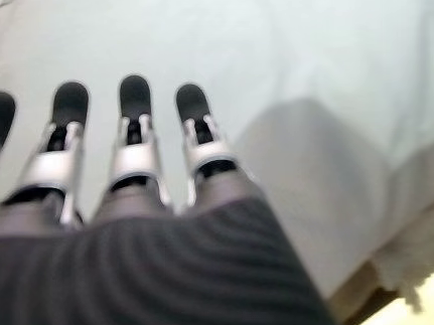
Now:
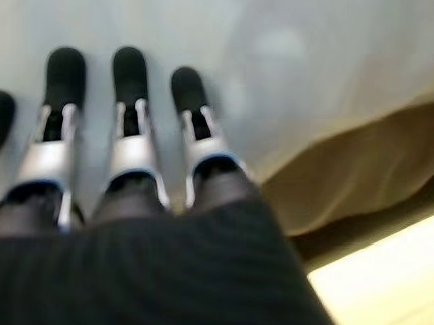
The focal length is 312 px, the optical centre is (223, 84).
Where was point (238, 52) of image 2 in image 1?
out of view
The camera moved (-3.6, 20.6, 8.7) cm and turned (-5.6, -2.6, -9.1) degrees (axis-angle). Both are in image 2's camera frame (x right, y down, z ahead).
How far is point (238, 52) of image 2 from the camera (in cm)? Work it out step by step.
Same point in image 1: out of view, so can't triangulate
Depth ≈ 13.3 cm
